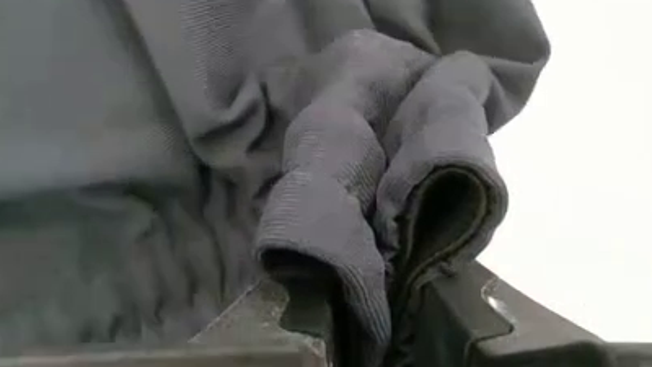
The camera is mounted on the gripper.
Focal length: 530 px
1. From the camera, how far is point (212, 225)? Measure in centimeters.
Approximately 12.9 centimeters.
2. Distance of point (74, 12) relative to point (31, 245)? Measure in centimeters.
Approximately 5.4 centimeters.
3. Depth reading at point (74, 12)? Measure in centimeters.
Approximately 11.4 centimeters.
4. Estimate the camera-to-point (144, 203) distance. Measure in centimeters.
Approximately 12.4 centimeters.
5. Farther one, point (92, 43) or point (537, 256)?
Point (537, 256).
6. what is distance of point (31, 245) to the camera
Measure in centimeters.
Approximately 11.9 centimeters.
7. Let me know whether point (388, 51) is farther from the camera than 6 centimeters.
Yes.
